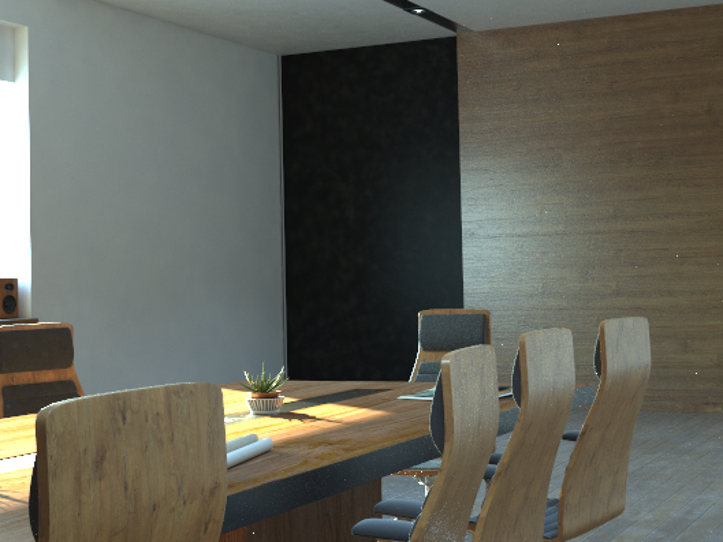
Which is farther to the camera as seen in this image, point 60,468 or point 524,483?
point 524,483

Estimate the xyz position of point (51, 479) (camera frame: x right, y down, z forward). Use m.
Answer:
(-0.41, 0.27, 1.64)

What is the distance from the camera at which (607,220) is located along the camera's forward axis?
11.2 metres

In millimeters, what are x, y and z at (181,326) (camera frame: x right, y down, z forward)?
(-1657, 513, 11400)

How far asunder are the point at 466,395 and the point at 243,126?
10.1 m

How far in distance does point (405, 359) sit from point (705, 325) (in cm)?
311

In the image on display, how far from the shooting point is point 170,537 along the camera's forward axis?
6.14ft

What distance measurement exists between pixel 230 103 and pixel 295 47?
96 cm

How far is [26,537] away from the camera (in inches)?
94.9

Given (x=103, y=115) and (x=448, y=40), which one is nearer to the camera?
(x=103, y=115)

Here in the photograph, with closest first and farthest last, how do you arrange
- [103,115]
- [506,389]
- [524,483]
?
[524,483] → [506,389] → [103,115]

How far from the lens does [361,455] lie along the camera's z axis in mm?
3349

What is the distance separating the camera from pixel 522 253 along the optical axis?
38.1ft

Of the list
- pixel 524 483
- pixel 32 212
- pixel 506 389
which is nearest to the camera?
pixel 524 483

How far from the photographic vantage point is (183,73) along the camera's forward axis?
1151cm

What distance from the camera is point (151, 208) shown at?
435 inches

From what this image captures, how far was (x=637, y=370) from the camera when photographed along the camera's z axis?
418 cm

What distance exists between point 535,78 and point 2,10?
16.0 feet

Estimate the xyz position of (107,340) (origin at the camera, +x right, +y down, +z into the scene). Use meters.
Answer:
(-2.14, 0.58, 10.49)

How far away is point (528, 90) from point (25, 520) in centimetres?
955

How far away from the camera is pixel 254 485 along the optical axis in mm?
2911

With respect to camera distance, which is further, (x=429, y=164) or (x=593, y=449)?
(x=429, y=164)

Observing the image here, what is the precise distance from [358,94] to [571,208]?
2650 millimetres
